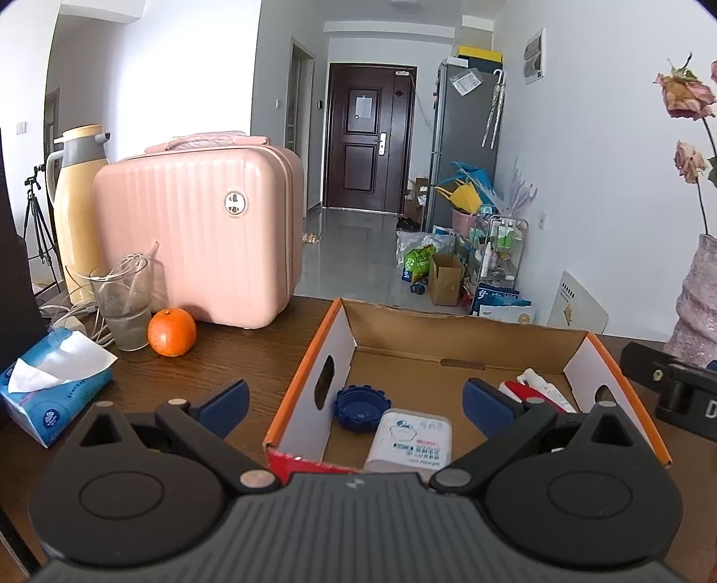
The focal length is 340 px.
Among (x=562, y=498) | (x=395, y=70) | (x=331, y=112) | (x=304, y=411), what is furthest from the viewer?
(x=331, y=112)

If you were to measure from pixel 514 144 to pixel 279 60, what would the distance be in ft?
7.10

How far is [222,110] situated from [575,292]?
8.768ft

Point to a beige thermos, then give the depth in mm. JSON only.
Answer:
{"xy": [76, 210], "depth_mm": 384}

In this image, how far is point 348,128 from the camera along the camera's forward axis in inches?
163.65

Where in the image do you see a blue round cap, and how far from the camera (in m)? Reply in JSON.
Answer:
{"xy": [361, 404], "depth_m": 0.313}

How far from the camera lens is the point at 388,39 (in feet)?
11.31

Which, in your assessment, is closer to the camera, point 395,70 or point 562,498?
point 562,498

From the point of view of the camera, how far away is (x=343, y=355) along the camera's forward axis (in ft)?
1.19

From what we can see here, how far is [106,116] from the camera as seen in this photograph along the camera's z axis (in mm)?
2274

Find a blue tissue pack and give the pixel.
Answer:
(49, 381)

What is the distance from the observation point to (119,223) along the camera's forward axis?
36.9cm

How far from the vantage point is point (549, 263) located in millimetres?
1452

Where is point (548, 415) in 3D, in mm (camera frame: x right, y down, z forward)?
(56, 34, 82)

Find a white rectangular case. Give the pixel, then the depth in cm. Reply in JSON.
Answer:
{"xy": [410, 442], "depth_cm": 23.7}

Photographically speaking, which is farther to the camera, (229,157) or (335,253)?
(335,253)

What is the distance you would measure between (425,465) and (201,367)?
27.7 cm

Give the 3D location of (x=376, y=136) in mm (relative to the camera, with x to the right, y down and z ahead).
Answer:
(271, -2196, 4148)

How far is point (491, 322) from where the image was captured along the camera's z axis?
371 mm

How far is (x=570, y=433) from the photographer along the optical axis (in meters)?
0.08

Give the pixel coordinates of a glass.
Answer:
(123,309)

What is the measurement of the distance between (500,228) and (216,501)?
1865 millimetres

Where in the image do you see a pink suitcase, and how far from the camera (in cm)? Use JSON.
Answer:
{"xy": [202, 232], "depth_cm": 36.6}
